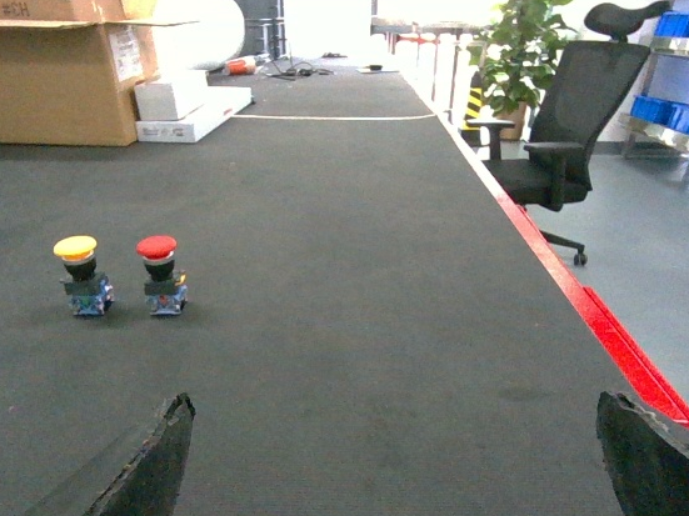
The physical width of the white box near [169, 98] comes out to 10 centimeters.
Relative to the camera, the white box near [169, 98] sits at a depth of 112 centimeters.
